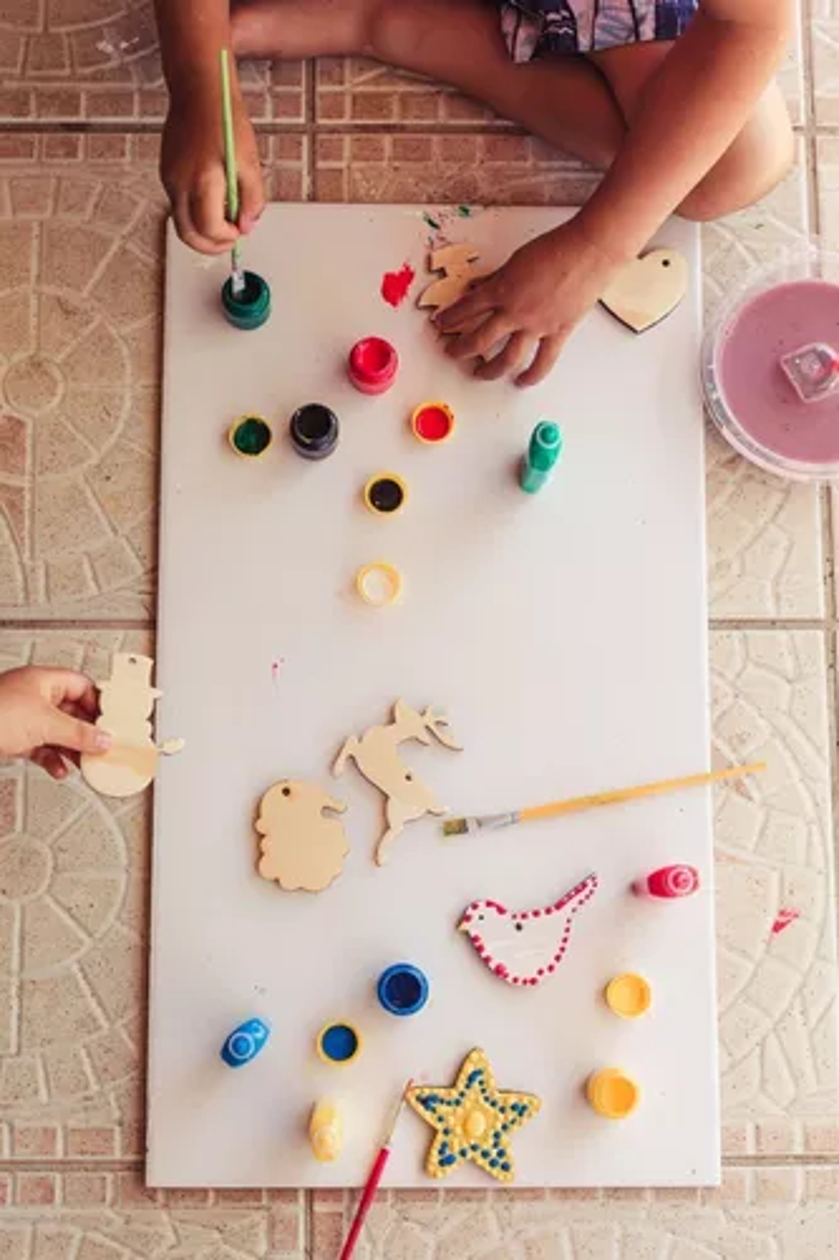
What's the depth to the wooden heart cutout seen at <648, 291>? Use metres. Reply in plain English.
Somewhere near 1.28 m.
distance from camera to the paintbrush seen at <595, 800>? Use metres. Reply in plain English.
I'd say 1.25 m.
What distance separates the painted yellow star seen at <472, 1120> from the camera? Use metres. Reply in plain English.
Its depth is about 1.23 m.
